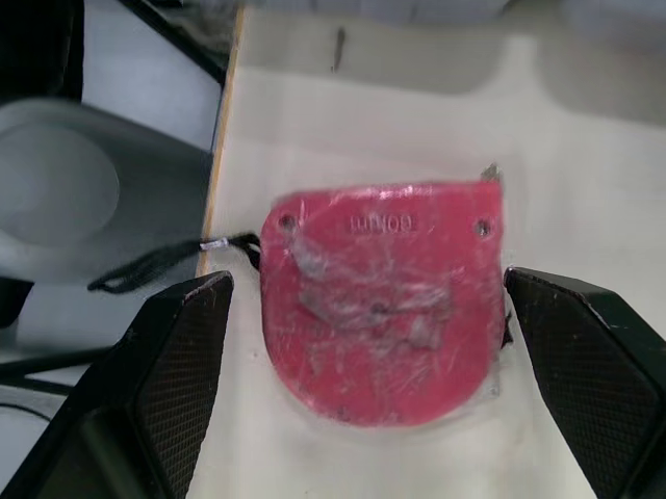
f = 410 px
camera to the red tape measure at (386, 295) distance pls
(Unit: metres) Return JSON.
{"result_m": 0.088}
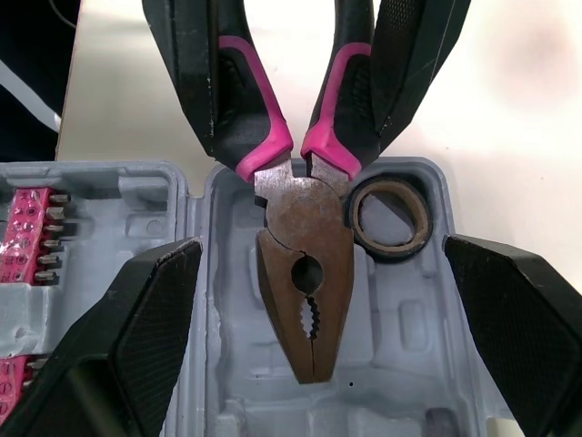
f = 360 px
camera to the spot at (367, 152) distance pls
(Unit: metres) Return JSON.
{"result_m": 0.101}
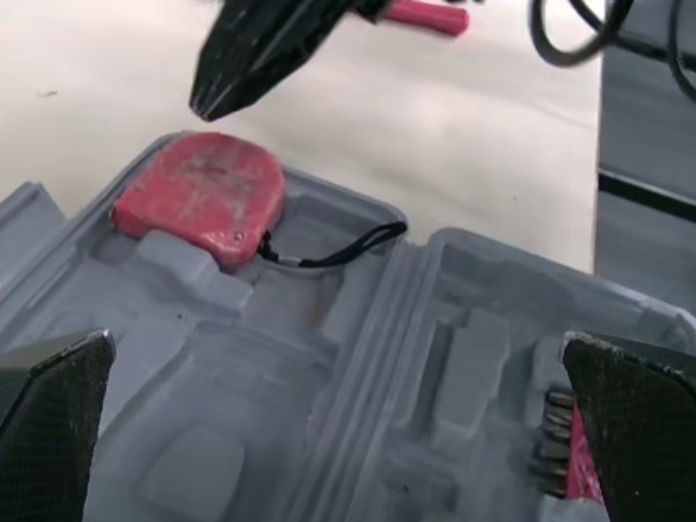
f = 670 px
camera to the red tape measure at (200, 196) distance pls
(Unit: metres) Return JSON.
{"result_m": 0.272}
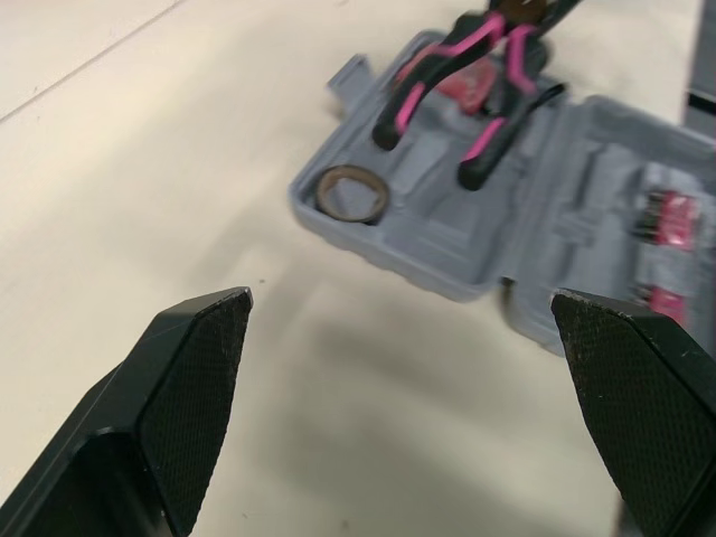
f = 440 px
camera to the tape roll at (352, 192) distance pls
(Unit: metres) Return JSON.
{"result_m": 0.249}
